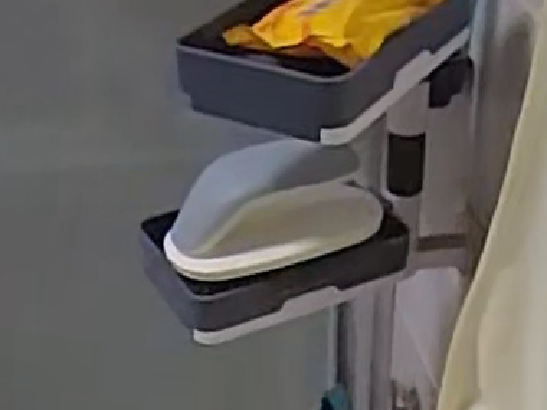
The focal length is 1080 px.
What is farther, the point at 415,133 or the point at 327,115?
the point at 415,133

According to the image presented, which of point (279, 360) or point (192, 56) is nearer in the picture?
point (192, 56)

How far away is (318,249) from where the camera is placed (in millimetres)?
533

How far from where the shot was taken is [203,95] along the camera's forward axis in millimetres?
453

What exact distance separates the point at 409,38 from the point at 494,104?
151 mm

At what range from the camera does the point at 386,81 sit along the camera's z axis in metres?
0.44

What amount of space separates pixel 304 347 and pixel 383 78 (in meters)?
0.61

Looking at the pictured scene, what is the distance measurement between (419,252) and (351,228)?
8.4 centimetres

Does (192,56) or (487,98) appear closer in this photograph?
(192,56)

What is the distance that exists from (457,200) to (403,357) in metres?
0.20

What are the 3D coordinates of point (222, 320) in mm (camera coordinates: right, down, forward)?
(-25, 57, 530)

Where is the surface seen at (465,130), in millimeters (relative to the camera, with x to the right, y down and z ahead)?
(106, -41, 612)

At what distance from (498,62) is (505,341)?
6.49 inches

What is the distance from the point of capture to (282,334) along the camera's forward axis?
1.02 metres

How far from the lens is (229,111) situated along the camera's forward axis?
0.45 m

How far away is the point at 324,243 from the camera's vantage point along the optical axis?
534mm

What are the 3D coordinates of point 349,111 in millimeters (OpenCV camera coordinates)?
(29, -36, 430)

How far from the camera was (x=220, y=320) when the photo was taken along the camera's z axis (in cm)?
53.0

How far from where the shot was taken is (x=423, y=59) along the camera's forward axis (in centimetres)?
48.0

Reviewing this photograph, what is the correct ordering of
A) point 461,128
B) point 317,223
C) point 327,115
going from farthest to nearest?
point 461,128 → point 317,223 → point 327,115

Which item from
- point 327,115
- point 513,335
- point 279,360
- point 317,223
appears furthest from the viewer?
point 279,360

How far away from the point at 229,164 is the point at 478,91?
0.15m

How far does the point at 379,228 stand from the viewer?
0.55m
